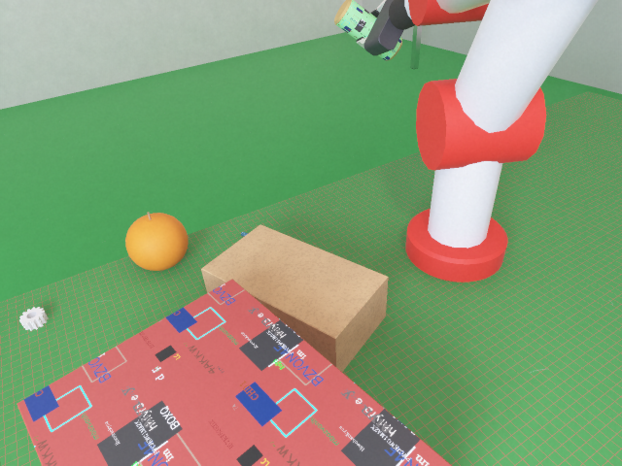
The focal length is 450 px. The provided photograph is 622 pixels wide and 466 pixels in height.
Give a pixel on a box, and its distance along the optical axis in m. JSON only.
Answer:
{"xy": [306, 290], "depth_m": 0.446}

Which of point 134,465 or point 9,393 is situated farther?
point 9,393

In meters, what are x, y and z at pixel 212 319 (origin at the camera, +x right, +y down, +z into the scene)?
(-0.081, 0.071, 0.370)

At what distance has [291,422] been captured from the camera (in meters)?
0.294

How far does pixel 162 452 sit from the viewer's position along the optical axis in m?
0.282

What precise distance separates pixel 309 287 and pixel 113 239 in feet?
5.122

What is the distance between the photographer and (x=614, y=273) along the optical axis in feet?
1.732

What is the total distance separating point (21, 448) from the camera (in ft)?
1.288

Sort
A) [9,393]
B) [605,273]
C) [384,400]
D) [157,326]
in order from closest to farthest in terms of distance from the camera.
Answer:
[157,326] < [384,400] < [9,393] < [605,273]

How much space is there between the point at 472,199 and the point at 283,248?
0.698ft

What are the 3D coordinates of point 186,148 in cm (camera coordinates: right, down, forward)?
(-67.7, -46.1, 244.3)

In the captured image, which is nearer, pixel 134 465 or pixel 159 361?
pixel 134 465

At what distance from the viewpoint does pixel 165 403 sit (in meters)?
0.310

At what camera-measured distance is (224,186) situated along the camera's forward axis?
2085 mm

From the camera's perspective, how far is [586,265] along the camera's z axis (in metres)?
0.541

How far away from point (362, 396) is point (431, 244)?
27.0 centimetres

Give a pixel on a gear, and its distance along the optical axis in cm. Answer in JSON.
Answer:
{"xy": [33, 318], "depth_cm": 50.1}

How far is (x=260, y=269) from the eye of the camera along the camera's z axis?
47.5 centimetres

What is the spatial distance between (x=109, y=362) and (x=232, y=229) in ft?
1.046
